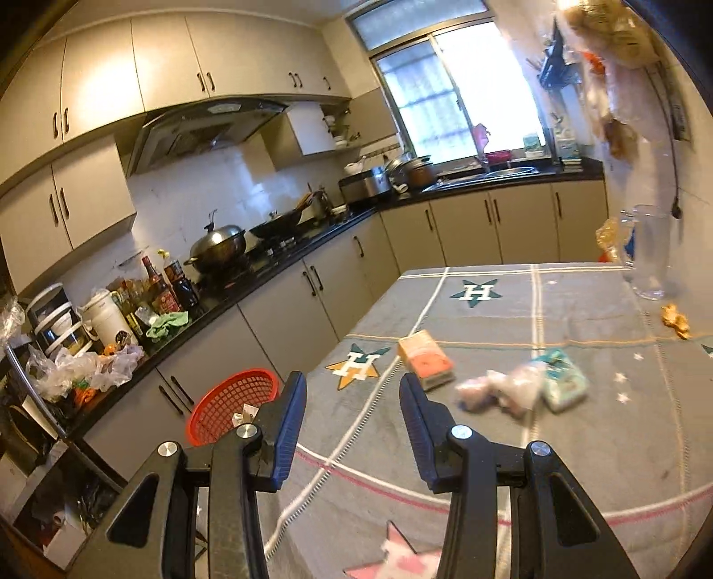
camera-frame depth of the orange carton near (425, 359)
35.5 cm
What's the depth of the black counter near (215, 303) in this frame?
92.3 cm
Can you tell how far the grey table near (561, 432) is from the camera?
19.9 cm
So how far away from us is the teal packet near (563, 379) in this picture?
22.7 cm
